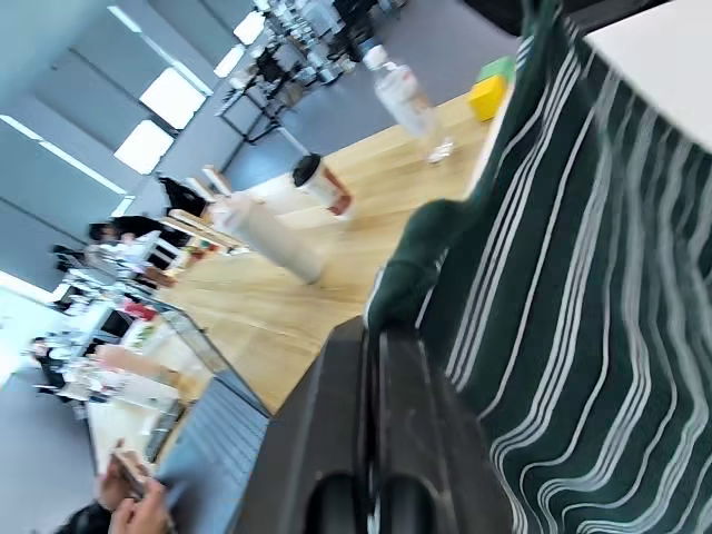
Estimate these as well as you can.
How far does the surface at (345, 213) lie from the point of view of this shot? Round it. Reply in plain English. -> The surface at (345, 213) sits 68 centimeters from the camera.
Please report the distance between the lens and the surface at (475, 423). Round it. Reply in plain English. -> The range from the camera to the surface at (475, 423) is 6 centimeters.
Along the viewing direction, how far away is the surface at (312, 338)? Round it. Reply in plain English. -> The depth of the surface at (312, 338) is 56 centimeters.
